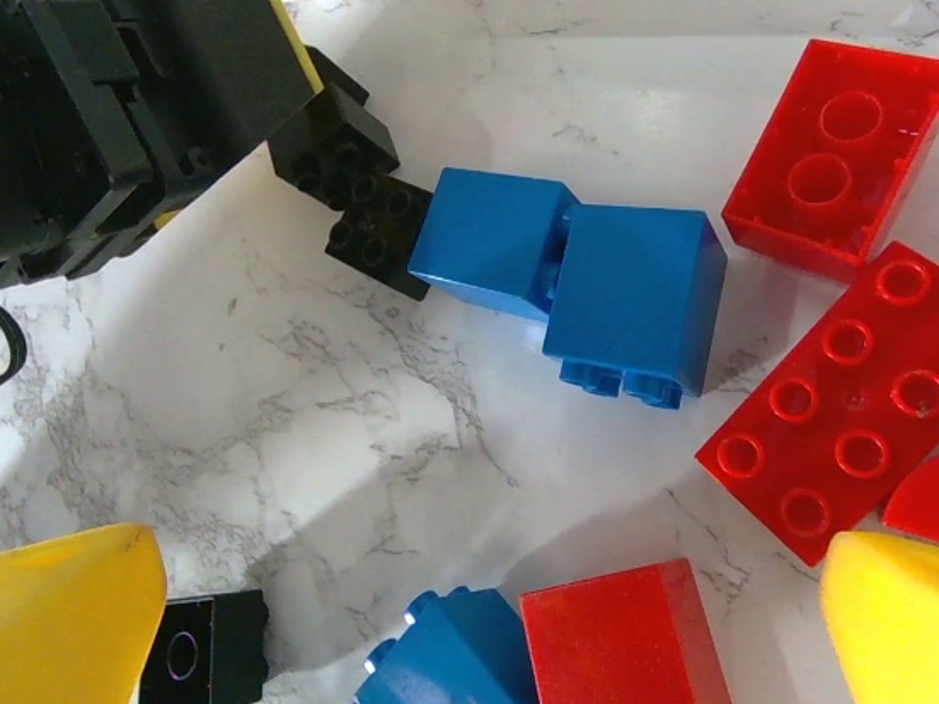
### Which horizontal and vertical shift centers the end effector on the stray red lego @ column 619, row 640 in cm? Round it. Tell me briefly.
Move 3 centimeters to the right and 4 centimeters down.

### What's the depth of the stray red lego @ column 619, row 640 in this frame in cm? Round it. Tell me briefly.
13 centimeters from the camera.

